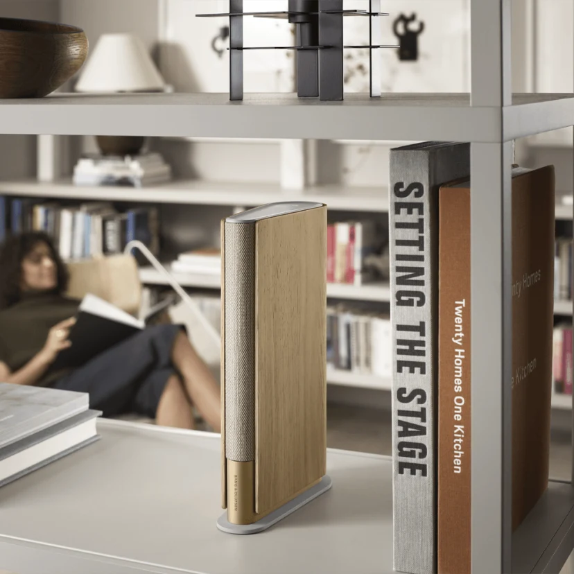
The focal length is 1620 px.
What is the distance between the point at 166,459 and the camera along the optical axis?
1794 millimetres

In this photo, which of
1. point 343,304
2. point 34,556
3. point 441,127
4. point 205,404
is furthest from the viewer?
point 343,304

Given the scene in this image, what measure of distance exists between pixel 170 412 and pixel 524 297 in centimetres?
411

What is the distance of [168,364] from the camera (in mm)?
5565

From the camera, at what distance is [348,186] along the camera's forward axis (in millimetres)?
6907

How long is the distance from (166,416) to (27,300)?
1.62 meters

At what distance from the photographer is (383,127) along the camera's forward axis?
1111 mm

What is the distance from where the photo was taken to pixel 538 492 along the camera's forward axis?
1.57 meters

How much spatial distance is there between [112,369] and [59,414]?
12.5ft

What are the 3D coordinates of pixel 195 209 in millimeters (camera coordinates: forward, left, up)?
(7562, 429, 365)

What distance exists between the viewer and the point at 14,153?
25.6 feet

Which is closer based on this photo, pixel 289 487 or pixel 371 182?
pixel 289 487

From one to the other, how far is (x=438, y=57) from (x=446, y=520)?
533 centimetres

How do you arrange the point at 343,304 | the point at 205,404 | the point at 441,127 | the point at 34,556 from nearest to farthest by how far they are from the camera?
the point at 441,127 → the point at 34,556 → the point at 205,404 → the point at 343,304

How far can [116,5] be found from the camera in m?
7.66

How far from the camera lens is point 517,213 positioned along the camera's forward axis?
49.8 inches

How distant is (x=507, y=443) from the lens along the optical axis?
1.13m

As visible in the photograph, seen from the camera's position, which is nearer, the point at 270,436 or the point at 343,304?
the point at 270,436

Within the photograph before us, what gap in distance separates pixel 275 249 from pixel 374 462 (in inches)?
18.0

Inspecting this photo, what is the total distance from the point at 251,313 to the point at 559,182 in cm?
503

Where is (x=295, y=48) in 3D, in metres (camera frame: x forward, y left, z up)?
(1.35, -0.01, 0.20)

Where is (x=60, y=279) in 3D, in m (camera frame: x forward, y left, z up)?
(6.78, 0.95, 0.03)

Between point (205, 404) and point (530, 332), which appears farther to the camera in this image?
point (205, 404)
